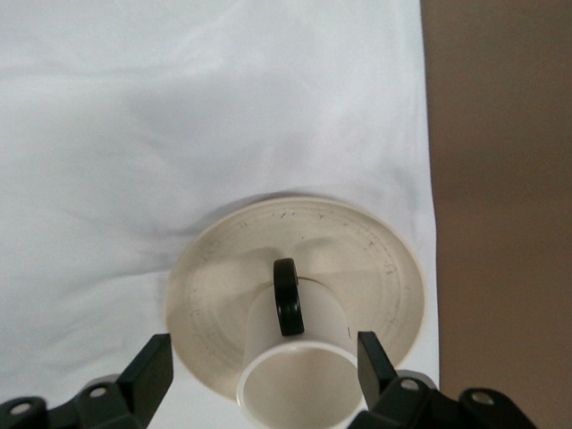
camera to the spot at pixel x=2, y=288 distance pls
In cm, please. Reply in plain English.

Relative to the camera, the spot at pixel x=2, y=288 sits at a depth of 31.2 cm.

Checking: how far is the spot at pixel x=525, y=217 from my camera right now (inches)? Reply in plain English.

The range from the camera to the spot at pixel x=525, y=217 is 12.2 in.

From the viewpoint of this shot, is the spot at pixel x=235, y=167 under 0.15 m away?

no

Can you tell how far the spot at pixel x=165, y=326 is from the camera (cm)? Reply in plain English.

The spot at pixel x=165, y=326 lies at roughly 30.8 cm from the camera.

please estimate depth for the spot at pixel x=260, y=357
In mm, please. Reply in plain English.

Seen from the camera, the spot at pixel x=260, y=357 lies at a depth of 234 mm.

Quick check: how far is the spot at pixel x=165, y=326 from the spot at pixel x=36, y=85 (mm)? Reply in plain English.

The straight-line distance between the spot at pixel x=165, y=326 and the spot at pixel x=36, y=85 is 217 mm.

